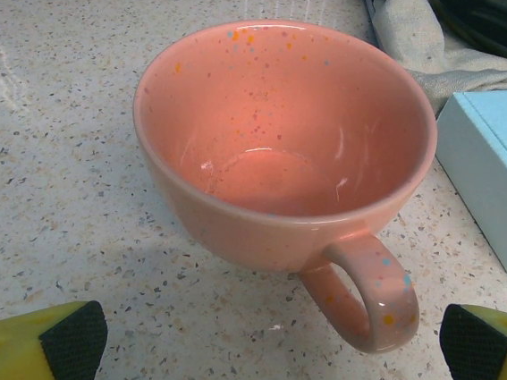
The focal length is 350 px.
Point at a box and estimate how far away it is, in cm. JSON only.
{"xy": [495, 149], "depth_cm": 18.3}
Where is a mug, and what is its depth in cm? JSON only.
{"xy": [287, 136], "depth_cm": 19.3}
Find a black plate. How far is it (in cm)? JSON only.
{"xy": [502, 22], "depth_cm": 31.7}
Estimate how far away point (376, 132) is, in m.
0.16
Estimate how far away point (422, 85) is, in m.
0.23
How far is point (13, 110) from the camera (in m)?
0.23
